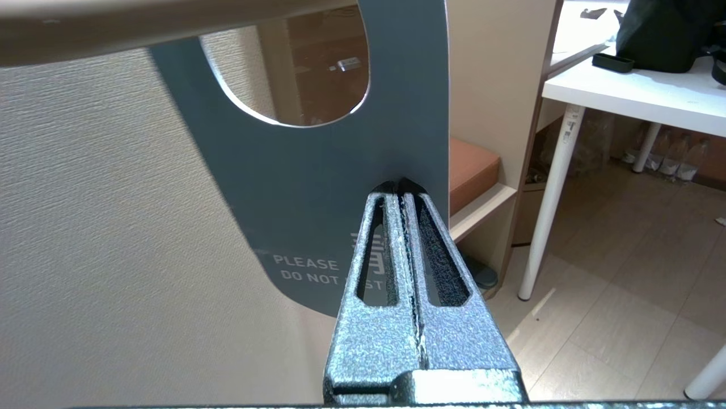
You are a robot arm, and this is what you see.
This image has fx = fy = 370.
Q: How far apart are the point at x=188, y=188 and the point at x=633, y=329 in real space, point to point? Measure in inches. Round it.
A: My estimate is 53 in.
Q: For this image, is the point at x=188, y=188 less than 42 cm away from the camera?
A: yes
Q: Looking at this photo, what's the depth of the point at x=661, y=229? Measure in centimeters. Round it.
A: That's 140 cm.
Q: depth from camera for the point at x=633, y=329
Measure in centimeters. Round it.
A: That's 109 cm.
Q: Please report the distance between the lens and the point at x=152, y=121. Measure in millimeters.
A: The camera is 145 mm from the point at x=152, y=121.
